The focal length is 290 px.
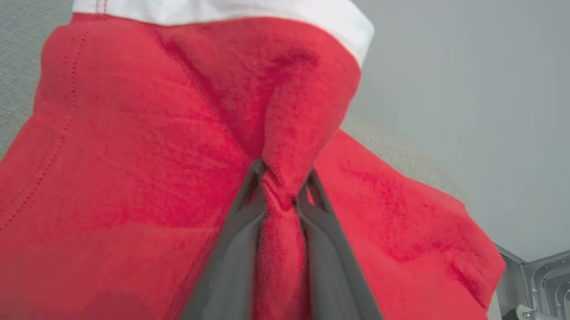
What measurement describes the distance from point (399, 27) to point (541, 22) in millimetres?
204

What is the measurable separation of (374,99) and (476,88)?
0.585 ft

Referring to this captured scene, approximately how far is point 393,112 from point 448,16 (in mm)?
200

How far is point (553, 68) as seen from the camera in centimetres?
45.8

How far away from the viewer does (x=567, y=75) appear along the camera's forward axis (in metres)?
0.46

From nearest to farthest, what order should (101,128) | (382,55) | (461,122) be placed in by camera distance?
(101,128), (382,55), (461,122)

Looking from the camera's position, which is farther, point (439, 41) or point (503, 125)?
point (503, 125)

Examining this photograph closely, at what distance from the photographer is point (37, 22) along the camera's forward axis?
0.620 feet

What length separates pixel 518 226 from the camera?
709 mm

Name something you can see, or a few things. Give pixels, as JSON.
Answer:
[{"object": "white band", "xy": [214, 0]}, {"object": "garment", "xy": [143, 149]}]

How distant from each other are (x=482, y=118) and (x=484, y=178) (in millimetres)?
185

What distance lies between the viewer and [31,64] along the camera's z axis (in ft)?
0.56

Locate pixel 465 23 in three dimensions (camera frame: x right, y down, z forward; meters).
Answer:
(0.281, -0.214, 0.443)

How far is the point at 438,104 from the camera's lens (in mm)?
560

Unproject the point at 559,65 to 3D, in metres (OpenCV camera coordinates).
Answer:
(0.444, -0.153, 0.453)

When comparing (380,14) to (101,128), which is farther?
(380,14)

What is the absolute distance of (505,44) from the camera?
1.476 feet

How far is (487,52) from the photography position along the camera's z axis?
46.7 centimetres
